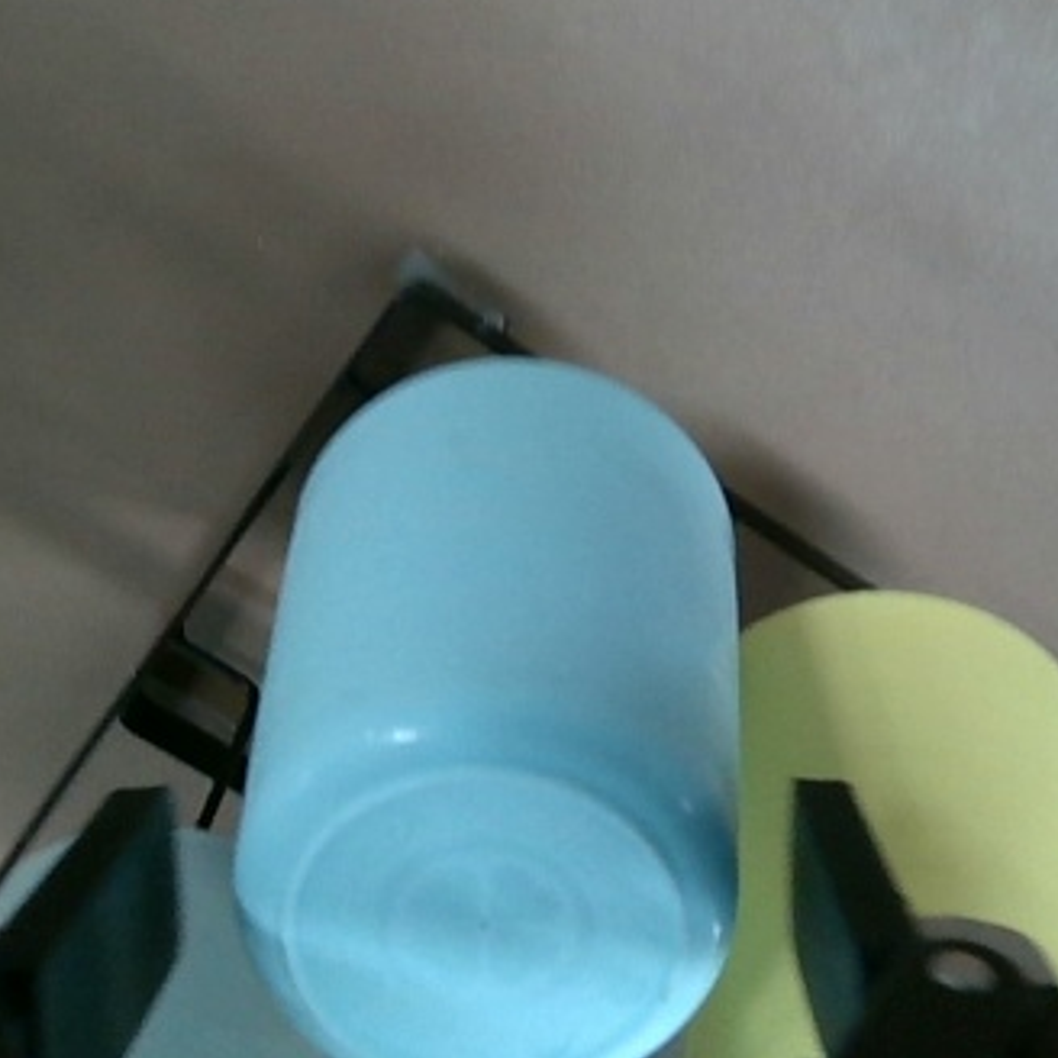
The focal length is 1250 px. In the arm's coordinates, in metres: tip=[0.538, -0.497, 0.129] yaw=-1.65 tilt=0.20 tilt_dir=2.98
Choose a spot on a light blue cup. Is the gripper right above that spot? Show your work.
Light blue cup: at (485, 872)
Going straight down, the gripper lands at: (486, 825)
Gap right in the picture ≈ 0.002 m
Gap up in the picture ≈ 0.005 m, after correcting for the viewing angle (in raw pixels, the point is below the landing spot)
Picture right, in the arm's axes = (cos(yaw), sin(yaw)) = (cos(-1.65), sin(-1.65)) = (-0.079, -0.997)
Picture up, in the arm's axes = (-sin(yaw), cos(yaw)) = (0.997, -0.079)
Move = gap right × picture right + gap up × picture up = 0.002 × (-0.079, -0.997) + 0.005 × (0.997, -0.079) = (0.005, -0.002) m
Goal = tip + move = (0.538, -0.497) + (0.005, -0.002) = (0.543, -0.499) m
Distance to move = √(0.005² + (-0.002)²) = 0.005 m
Lined up (within 0.02 m)? 0.005 < 0.02, so yes
